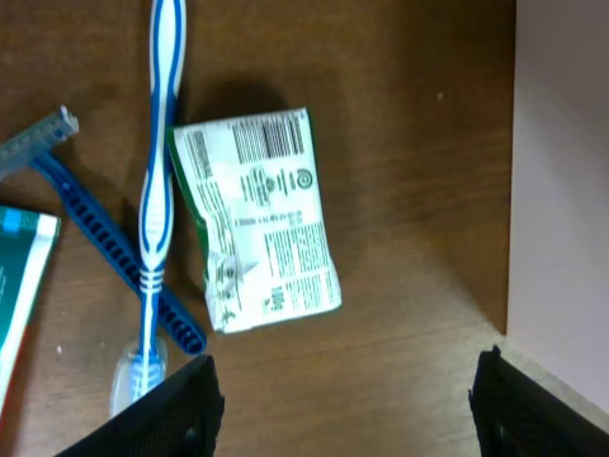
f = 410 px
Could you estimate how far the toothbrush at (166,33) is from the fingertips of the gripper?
My estimate: 152 millimeters.
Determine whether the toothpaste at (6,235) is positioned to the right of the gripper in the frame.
no
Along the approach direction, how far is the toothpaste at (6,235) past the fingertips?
Around 76 millimeters to go.
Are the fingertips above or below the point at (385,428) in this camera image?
The fingertips appear above the point at (385,428) in the camera image.
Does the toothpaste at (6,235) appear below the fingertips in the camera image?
No.
